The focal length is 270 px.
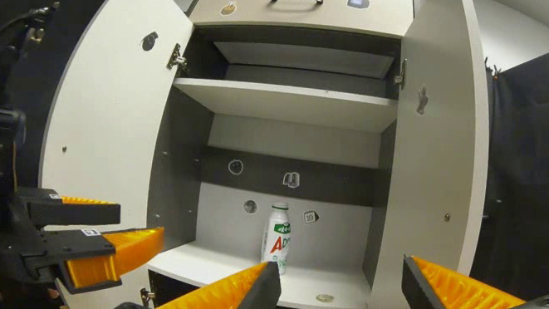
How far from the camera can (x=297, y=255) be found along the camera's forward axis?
0.642m

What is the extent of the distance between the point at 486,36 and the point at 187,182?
228.9 centimetres

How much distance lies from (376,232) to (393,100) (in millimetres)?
319

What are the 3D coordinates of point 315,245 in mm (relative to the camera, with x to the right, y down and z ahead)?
(94, 264, 636)

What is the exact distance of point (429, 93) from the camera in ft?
0.920

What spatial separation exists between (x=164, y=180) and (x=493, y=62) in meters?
1.578

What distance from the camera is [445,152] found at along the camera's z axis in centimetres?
22.2

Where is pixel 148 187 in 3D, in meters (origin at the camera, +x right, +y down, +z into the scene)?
(-0.263, 0.076, 0.500)

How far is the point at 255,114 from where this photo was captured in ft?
2.248

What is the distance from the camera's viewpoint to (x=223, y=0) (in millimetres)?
529

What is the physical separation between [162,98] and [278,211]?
372 millimetres

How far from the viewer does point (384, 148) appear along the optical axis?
1.887 feet

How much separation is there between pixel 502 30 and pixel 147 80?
250.6 centimetres

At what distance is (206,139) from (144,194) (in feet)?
0.929

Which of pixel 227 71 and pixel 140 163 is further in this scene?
pixel 227 71

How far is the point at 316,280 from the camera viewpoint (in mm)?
539

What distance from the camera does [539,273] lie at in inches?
19.44

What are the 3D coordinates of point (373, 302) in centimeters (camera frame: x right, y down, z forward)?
(15.2, 29.4, 36.9)

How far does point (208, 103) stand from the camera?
65.7 cm

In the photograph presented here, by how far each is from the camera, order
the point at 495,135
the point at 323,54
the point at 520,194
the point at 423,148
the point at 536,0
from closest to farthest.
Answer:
1. the point at 423,148
2. the point at 323,54
3. the point at 520,194
4. the point at 495,135
5. the point at 536,0

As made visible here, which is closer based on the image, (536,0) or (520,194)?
(520,194)

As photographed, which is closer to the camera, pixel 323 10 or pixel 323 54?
pixel 323 10

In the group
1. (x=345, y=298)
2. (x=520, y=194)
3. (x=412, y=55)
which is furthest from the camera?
(x=520, y=194)
